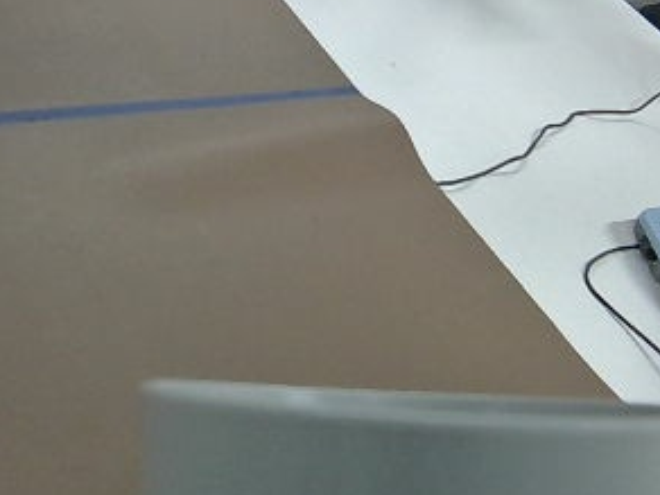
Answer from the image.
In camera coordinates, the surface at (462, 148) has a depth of 98.7 cm.
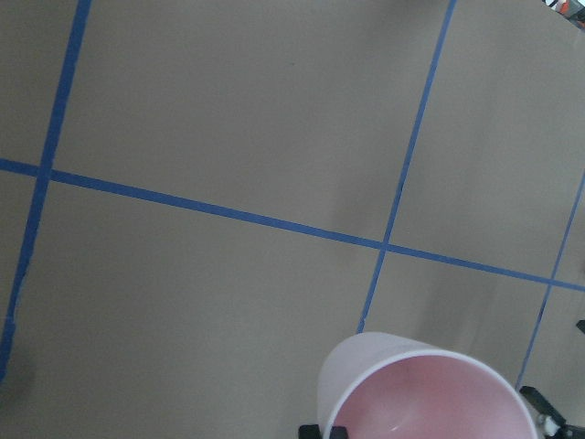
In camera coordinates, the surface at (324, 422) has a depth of 19.4 cm.
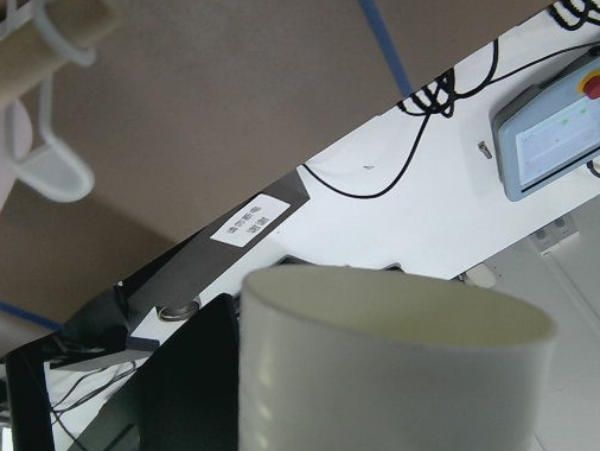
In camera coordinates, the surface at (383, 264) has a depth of 93.4 cm.
